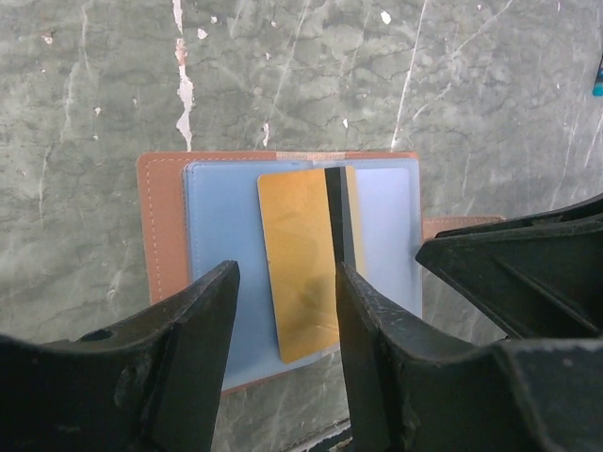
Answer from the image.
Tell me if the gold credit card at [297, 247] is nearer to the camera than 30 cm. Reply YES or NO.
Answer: YES
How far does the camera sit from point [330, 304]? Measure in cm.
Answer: Close to 18.0 cm.
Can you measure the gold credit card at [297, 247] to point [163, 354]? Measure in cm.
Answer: Straight line: 10.1 cm.
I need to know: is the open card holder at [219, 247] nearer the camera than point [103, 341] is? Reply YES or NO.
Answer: NO
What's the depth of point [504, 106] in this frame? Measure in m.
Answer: Roughly 0.280 m from the viewpoint.
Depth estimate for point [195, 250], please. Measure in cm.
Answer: Roughly 14.9 cm.
